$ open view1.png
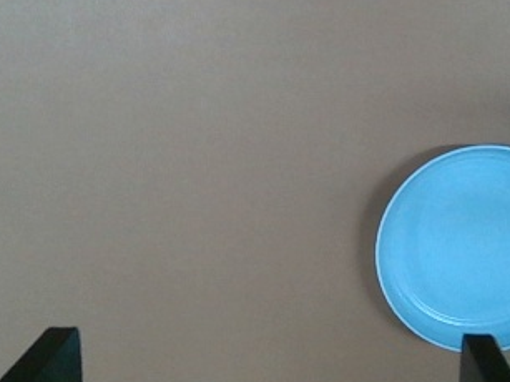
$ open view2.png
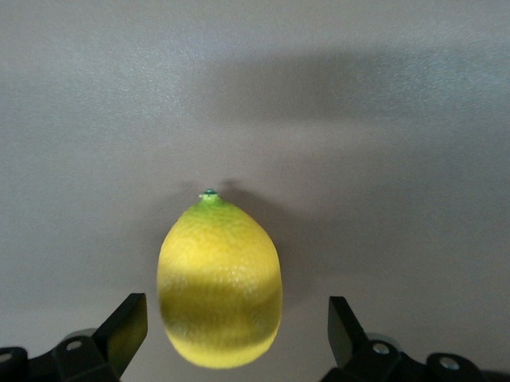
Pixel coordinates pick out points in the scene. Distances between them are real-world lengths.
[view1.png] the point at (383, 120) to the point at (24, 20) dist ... 34 cm
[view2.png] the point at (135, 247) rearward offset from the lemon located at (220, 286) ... 6 cm
